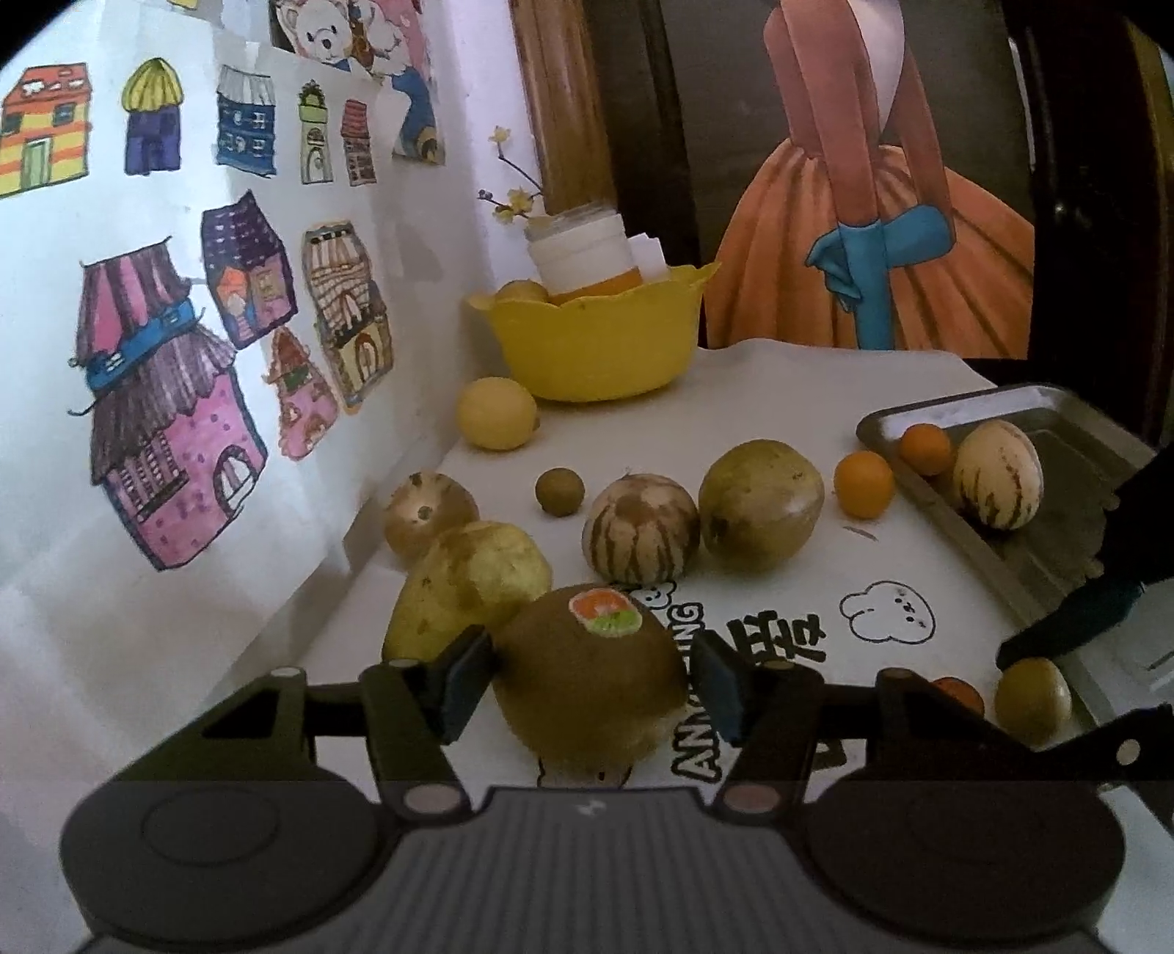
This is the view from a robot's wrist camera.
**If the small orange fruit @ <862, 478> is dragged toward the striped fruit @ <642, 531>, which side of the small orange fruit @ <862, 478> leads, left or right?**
left

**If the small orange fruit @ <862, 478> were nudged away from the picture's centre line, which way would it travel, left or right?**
right

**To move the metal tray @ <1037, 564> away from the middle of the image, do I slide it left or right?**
right

